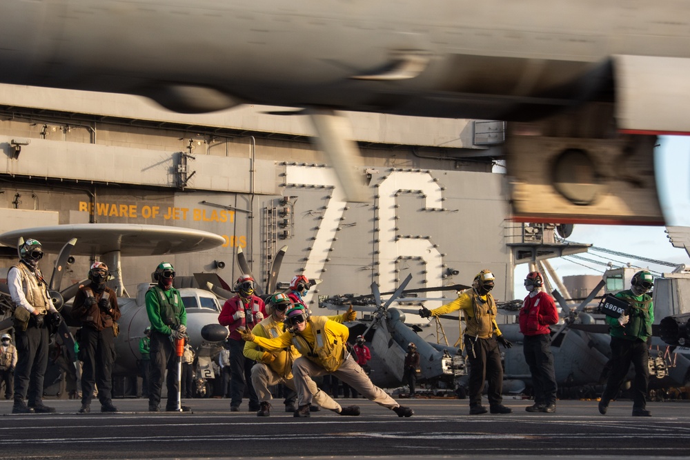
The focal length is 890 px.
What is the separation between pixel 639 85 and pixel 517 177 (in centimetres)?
98

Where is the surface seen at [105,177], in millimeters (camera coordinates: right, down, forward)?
(-8370, -1830, 31203)

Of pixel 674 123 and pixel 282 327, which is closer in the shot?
pixel 674 123

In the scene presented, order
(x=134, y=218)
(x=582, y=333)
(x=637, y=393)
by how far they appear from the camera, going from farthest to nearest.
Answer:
(x=134, y=218) > (x=582, y=333) > (x=637, y=393)

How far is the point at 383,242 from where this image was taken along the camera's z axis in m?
33.9

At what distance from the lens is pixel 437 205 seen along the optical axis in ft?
114

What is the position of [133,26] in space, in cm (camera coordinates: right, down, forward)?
(-116, -111, 489)

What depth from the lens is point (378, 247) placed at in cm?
3378

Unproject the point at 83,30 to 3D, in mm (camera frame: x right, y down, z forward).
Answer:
(-1413, -1080, 4824)

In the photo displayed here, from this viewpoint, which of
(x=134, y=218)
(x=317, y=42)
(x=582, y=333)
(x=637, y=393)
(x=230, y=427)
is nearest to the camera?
(x=317, y=42)

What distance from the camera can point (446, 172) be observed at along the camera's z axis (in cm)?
3494

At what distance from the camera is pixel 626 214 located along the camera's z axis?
5910 millimetres

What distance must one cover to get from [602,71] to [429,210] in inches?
1144

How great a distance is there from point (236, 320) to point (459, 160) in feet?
86.4

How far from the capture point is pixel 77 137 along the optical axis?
32.8m

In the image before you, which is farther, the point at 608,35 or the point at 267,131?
the point at 267,131

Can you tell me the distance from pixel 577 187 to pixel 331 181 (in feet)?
91.5

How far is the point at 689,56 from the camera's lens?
5.79 metres

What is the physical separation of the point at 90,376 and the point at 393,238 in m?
22.4

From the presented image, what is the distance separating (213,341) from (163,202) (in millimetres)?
13549

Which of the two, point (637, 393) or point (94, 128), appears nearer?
point (637, 393)

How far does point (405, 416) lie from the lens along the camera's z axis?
1123 cm

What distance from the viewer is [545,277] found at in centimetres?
2523
